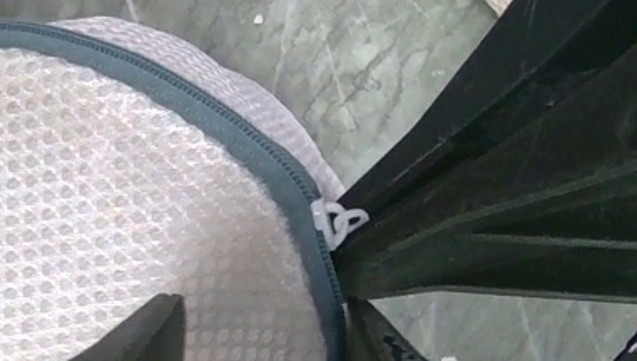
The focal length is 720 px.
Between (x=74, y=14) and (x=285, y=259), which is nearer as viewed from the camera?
(x=285, y=259)

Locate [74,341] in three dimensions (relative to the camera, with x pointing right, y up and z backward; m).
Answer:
(-0.050, -0.033, -0.145)

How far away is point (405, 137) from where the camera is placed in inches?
5.45

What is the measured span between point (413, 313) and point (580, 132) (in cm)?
23.3

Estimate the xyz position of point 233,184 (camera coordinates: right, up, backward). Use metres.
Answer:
(-0.016, -0.001, -0.138)

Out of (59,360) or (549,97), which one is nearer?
(549,97)

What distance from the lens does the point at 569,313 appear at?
1.201 ft

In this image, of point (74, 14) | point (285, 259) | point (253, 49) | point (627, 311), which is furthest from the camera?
point (627, 311)

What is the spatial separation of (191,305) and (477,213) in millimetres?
58

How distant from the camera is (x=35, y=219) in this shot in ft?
0.474

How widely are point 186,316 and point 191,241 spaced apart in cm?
1.5

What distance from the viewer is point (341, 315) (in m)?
0.138

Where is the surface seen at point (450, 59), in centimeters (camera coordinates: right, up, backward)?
(6.1, 5.6, -34.1)

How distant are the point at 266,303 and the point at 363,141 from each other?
19.5cm

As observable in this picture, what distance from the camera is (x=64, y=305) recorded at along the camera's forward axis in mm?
145

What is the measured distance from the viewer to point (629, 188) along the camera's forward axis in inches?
5.29

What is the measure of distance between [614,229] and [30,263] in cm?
11.4

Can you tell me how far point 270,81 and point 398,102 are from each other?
2.41 inches

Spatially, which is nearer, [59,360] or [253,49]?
[59,360]

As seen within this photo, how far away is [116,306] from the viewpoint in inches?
5.67

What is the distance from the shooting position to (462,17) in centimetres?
34.3

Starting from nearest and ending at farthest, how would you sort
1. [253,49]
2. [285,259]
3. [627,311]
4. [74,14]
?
[285,259] → [74,14] → [253,49] → [627,311]

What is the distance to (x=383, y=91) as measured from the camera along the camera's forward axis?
32.9 cm
